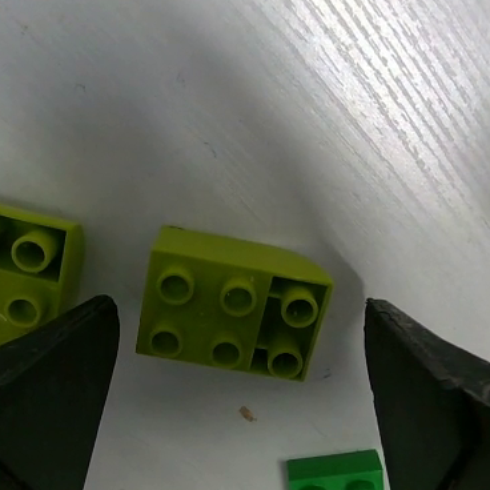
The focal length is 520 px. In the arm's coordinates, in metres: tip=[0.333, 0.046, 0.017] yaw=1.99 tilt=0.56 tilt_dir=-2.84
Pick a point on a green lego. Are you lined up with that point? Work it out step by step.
Green lego: pixel (231, 302)
Going straight down, the gripper lands at: (238, 310)
Error right in the image ≈ -0.003 m
Error up in the image ≈ 0.009 m
Image right, in the arm's axes = (cos(yaw), sin(yaw)) = (cos(1.99), sin(1.99)) = (-0.407, 0.913)
Image up, in the arm's axes = (-sin(yaw), cos(yaw)) = (-0.913, -0.407)
Move = error right * image right + error up * image up = -0.003 * (-0.407, 0.913) + 0.009 * (-0.913, -0.407) = (-0.007, -0.006) m
New position = tip + move = (0.333, 0.046) + (-0.007, -0.006) = (0.326, 0.040) m
Distance to move = sqrt((-0.007)^2 + (-0.006)^2) = 0.009 m
Lined up (within 0.02 m)? 0.009 < 0.02, so yes
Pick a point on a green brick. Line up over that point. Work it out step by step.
Green brick: pixel (334, 489)
Going straight down, the gripper lands at: (238, 310)
Error right in the image ≈ 0.031 m
Error up in the image ≈ -0.066 m
Image right, in the arm's axes = (cos(yaw), sin(yaw)) = (cos(1.99), sin(1.99)) = (-0.407, 0.913)
Image up, in the arm's axes = (-sin(yaw), cos(yaw)) = (-0.913, -0.407)
Move = error right * image right + error up * image up = 0.031 * (-0.407, 0.913) + (-0.066) * (-0.913, -0.407) = (0.048, 0.055) m
New position = tip + move = (0.333, 0.046) + (0.048, 0.055) = (0.381, 0.101) m
Distance to move = sqrt(0.048^2 + 0.055^2) = 0.073 m
Lined up before moving (within 0.02 m)? 0.073 >= 0.02, so no
